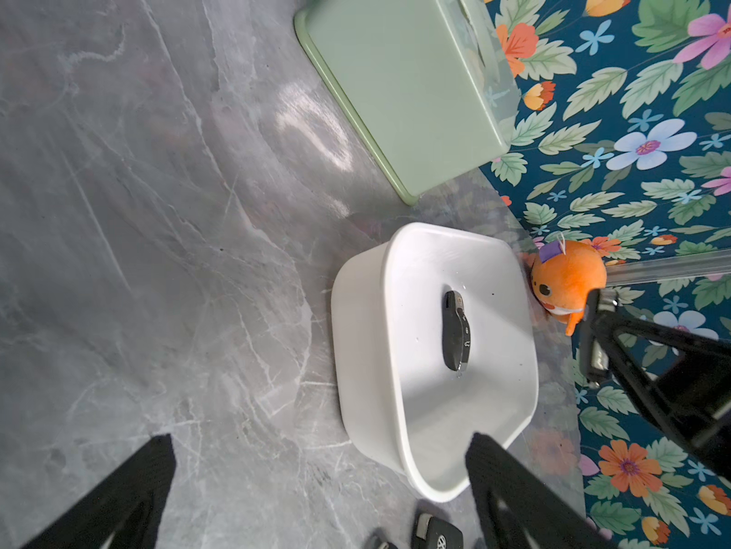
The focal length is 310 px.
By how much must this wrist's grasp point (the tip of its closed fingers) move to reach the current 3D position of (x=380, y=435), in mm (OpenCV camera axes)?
(20, 39, 91)

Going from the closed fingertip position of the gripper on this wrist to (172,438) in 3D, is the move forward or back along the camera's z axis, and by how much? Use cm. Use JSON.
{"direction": "forward", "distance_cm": 4.5}

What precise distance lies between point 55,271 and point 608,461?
89.2 centimetres

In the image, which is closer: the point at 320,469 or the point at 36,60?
the point at 36,60

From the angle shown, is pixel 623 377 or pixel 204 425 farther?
pixel 623 377

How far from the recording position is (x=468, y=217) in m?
0.448

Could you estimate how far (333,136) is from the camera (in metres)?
0.261

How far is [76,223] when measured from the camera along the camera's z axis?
12.2 centimetres

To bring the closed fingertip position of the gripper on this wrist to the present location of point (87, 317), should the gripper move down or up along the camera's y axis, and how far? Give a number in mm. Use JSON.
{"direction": "up", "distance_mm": 33}

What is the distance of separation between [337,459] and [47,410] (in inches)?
6.52

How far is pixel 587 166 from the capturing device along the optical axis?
1.736ft

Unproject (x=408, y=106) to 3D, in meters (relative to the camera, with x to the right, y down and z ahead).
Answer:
(0.034, -0.130, 0.261)

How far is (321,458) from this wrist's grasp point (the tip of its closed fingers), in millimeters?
128

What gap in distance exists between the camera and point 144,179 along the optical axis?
146mm

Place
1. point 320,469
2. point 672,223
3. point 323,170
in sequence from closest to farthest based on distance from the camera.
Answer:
point 320,469 → point 323,170 → point 672,223

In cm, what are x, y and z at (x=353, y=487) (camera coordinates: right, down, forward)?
(-1.0, 14.4, 22.0)

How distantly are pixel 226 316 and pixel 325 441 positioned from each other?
0.108 meters

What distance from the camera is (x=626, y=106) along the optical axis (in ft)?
1.450

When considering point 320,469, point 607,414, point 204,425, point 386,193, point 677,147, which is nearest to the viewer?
point 204,425

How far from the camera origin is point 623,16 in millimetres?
358

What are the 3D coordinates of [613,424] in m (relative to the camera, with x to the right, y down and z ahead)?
(0.493, 0.283, 0.684)

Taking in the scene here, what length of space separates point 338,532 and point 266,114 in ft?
0.902

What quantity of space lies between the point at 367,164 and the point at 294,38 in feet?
0.367

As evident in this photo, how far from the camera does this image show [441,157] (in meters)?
0.284

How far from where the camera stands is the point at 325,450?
20.6 cm

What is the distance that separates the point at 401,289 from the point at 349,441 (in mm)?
130

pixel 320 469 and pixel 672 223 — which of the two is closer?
pixel 320 469
